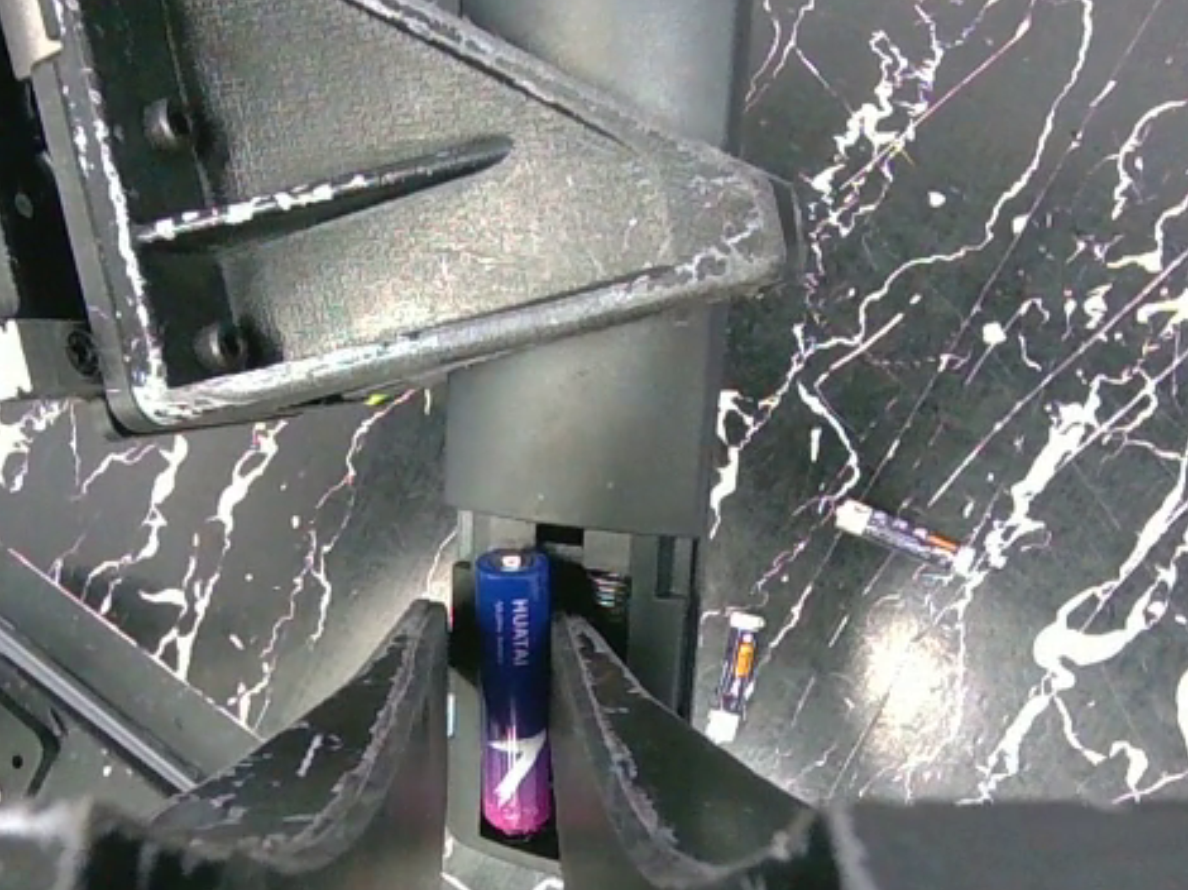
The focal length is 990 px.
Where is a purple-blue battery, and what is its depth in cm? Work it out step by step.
Location: (514, 686)
Endpoints: (513, 549), (517, 840)
Apparent span = sqrt((517 - 513)^2 + (840 - 549)^2) = 291 px
True span: about 4.4 cm
Distance from the camera = focal length * true span / apparent span = 990 * 4.4 / 291 = 15.0 cm
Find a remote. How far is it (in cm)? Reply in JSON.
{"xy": [585, 441], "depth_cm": 13.2}
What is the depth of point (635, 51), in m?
0.121
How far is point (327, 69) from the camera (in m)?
0.129
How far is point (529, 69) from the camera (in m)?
0.119
